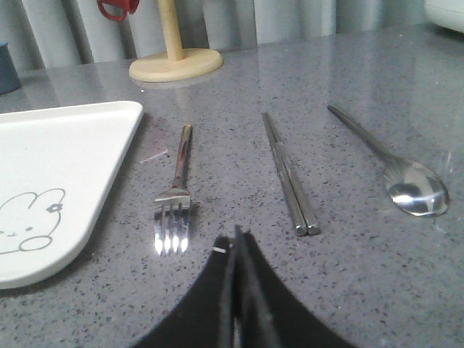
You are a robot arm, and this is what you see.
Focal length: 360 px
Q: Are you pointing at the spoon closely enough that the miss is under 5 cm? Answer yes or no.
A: no
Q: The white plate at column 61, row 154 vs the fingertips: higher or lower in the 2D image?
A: higher
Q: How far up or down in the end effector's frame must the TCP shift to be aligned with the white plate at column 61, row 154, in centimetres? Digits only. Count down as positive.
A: +3.8
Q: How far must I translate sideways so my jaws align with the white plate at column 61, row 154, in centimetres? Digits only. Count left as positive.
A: +16.4
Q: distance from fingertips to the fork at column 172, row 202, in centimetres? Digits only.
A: 14.3
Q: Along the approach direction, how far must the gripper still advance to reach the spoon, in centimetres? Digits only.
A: 12.0
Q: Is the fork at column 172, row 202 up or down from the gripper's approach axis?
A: down
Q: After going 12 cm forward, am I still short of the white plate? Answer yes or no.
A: yes
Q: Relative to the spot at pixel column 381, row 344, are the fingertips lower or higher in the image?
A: higher
